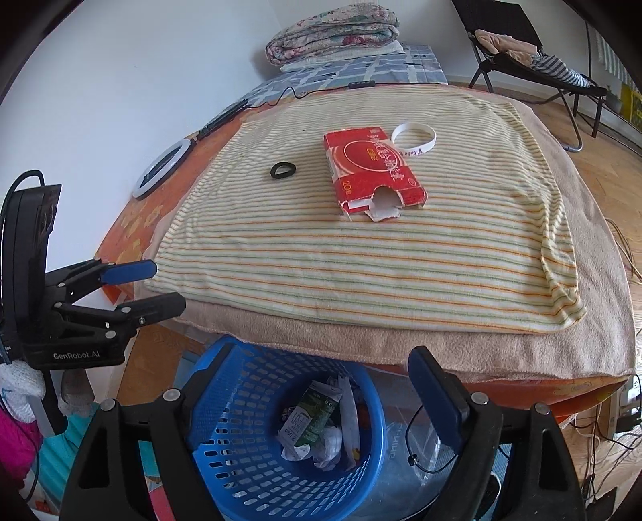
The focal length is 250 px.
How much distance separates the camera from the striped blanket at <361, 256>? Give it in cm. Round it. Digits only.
21

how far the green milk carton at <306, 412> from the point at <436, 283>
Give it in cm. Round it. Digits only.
34

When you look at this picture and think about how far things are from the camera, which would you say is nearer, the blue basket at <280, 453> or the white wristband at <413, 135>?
white wristband

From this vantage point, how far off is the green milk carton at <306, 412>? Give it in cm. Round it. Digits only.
39

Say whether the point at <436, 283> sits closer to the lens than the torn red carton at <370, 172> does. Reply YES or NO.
YES

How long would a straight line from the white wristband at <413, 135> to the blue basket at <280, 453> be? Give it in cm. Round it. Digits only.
57

